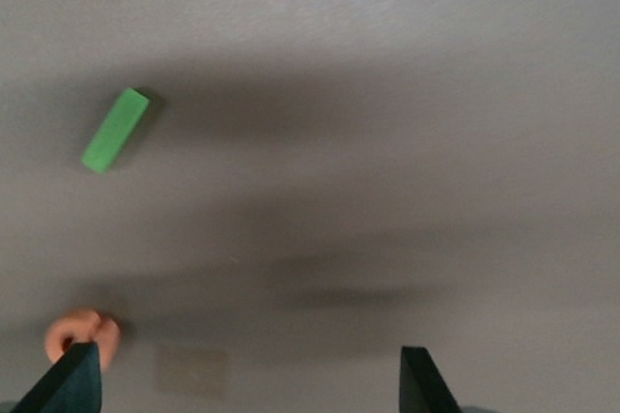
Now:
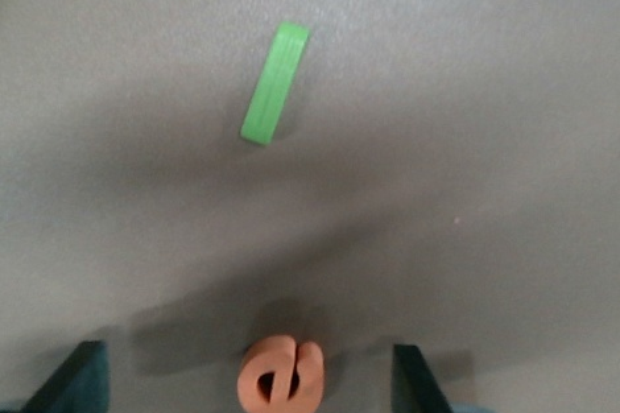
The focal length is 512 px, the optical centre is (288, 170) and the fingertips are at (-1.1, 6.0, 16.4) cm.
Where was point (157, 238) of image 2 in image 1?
[8, 217]
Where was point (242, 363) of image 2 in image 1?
[55, 326]
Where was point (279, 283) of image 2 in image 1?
[95, 271]
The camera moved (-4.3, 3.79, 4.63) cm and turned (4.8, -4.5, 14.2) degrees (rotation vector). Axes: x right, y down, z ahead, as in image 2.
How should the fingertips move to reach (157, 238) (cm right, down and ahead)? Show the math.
Match in image 1: (8, 217)
Lens distortion: small
Without the rotation = (8, 217) rotated by (-4.8, 4.5, -14.2) degrees = (78, 319)
Shift in y = 319 - 238 = 81 px
Pixels from centre = 319 - 170 = 149 px
Depth = (focal length * move down - pixels from centre * move ahead) / shift = (512 * 3.79 - 149 * 4.63) / 81 = (1940.48 - 689.87) / 81 = 1250.61 / 81 = 15.4 cm
Right of the camera = (x - centre x) * depth / focal length = (157 - 288) * 15.4 / 512 = -3.9 cm
Down from the camera = (y - centre y) * depth / focal length = (238 - 170) * 15.4 / 512 = 2.0 cm
Offset = (right, down, depth) - fingertips = (-3.9, 2.0, 15.4) - (-1.1, 6.0, 16.4) = (-2.8, -4.0, -1.0) cm
Between the fingers? no
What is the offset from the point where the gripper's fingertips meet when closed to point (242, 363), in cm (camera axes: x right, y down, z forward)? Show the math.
Match in image 1: (55, 326)
Lens distortion: small
Without the rotation = (55, 326) rotated by (-4.8, 4.5, -14.2) degrees = (145, 417)
Shift in x = 145 - 242 = -97 px
Pixels from centre = 145 - 288 = -143 px
Depth = (focal length * move right - pixels from centre * move ahead) / shift = (512 * (-4.3) - (-143) * 4.63) / (-97) = (-2201.6 - (-662.09)) / (-97) = -1539.51 / (-97) = 15.9 cm
Right of the camera = (x - centre x) * depth / focal length = (242 - 288) * 15.9 / 512 = -1.4 cm
Down from the camera = (y - centre y) * depth / focal length = (363 - 170) * 15.9 / 512 = 6.0 cm
Offset = (right, down, depth) - fingertips = (-1.4, 6.0, 15.9) - (-1.1, 6.0, 16.4) = (-0.3, 0.0, -0.5) cm
Between the fingers? yes
